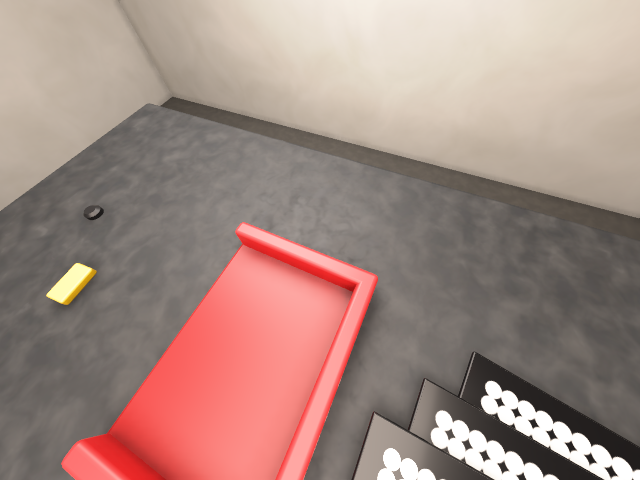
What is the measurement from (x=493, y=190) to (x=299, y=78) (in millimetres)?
1401

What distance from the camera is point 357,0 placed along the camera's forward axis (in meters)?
1.110

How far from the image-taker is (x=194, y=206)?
0.571 m

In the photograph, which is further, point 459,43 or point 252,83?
point 252,83

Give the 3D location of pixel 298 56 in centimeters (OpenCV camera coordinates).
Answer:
(-12.8, -108.9, 143.0)

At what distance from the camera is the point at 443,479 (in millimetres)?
297

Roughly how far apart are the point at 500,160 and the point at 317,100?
1184 mm

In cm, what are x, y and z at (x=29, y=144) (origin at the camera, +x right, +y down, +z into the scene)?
(-183.3, -60.2, 152.1)

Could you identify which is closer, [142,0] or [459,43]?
[459,43]

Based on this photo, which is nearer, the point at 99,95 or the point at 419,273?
the point at 419,273

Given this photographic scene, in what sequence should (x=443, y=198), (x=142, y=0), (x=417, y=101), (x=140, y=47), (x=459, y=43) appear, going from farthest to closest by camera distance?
(x=140, y=47) > (x=142, y=0) > (x=417, y=101) > (x=459, y=43) > (x=443, y=198)

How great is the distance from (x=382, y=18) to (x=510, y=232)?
3.936 feet

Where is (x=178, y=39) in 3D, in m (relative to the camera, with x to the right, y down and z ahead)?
(-0.997, -1.412, 1.698)

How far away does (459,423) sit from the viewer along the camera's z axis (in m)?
0.330

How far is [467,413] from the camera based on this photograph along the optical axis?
13.19 inches

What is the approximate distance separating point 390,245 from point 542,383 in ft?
1.009

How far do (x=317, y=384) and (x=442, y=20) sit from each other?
4.756 ft

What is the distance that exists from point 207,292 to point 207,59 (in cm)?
197.9

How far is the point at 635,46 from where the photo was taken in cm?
87.7

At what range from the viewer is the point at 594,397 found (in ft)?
1.147

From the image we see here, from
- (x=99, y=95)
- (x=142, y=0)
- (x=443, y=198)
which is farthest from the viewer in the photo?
(x=99, y=95)

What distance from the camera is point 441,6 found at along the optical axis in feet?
3.309

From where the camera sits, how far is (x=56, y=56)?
4.904 feet
